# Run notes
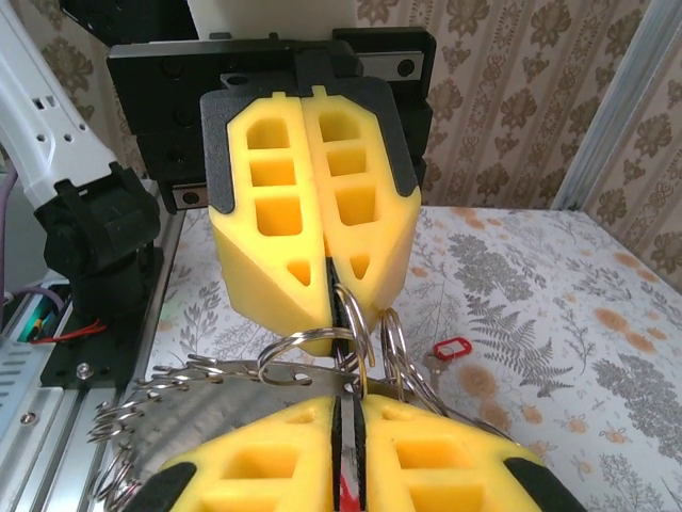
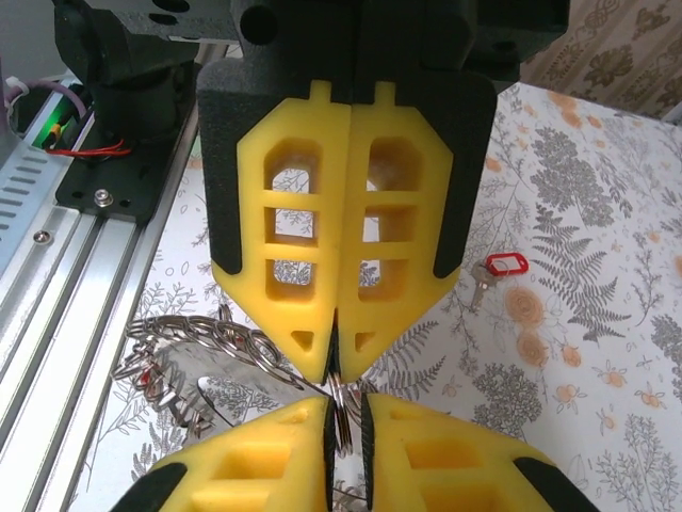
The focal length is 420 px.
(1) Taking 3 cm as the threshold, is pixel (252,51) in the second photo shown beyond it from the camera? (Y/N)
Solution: Y
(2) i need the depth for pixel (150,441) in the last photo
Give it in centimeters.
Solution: 25.7
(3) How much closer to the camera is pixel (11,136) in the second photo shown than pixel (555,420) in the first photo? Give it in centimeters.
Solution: 5.4
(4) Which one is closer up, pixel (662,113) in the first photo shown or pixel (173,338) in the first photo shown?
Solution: pixel (173,338) in the first photo shown
